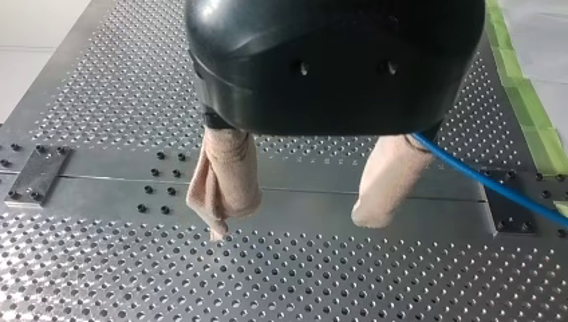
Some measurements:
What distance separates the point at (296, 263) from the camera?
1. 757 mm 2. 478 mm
2

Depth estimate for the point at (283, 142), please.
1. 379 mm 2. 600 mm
2

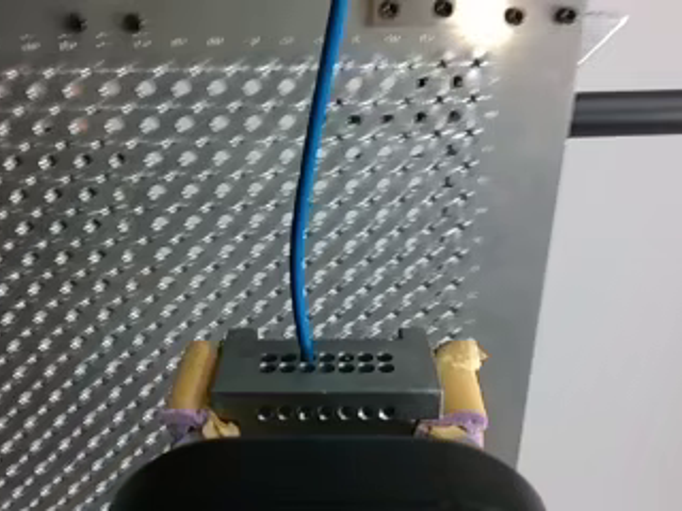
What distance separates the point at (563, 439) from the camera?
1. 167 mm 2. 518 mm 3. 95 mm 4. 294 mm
2

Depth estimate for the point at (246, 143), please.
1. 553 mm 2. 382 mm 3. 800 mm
2

